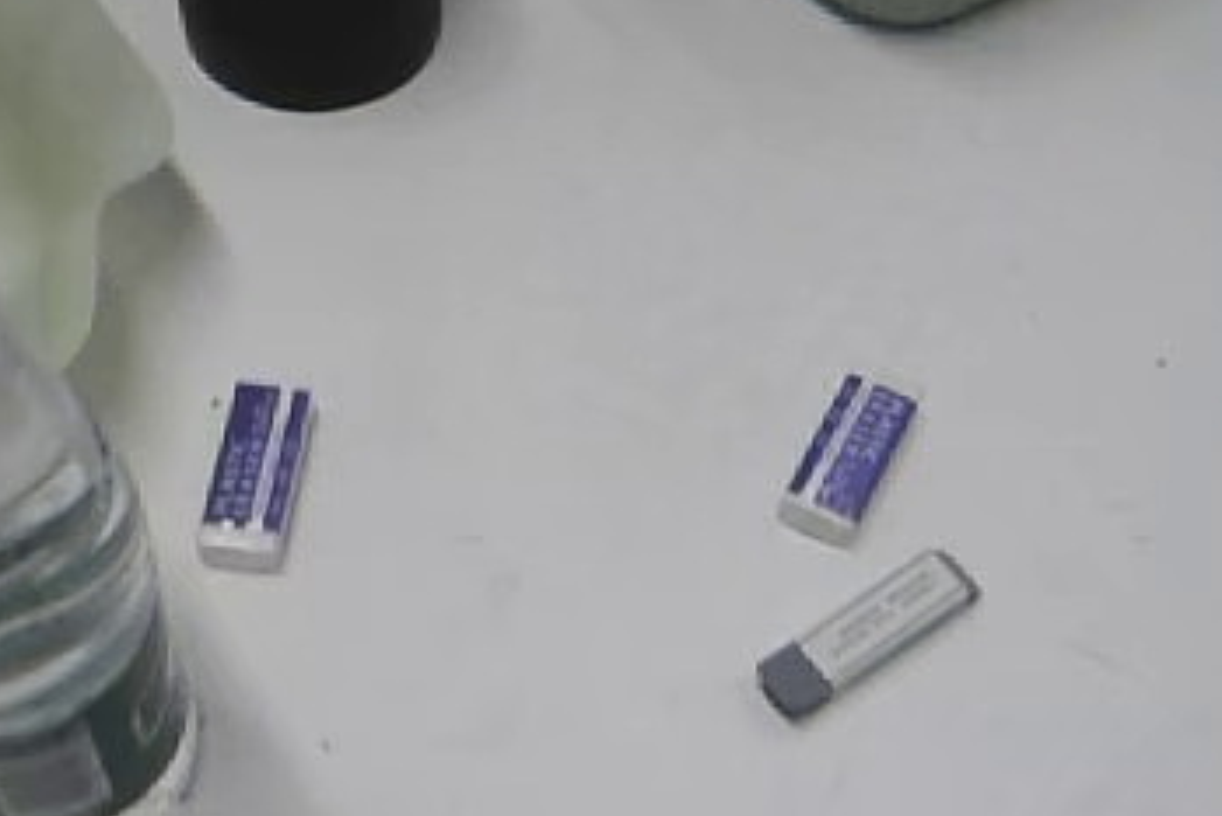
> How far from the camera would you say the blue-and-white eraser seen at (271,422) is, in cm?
~43.7 centimetres
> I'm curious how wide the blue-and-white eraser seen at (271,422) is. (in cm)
~2.2 centimetres
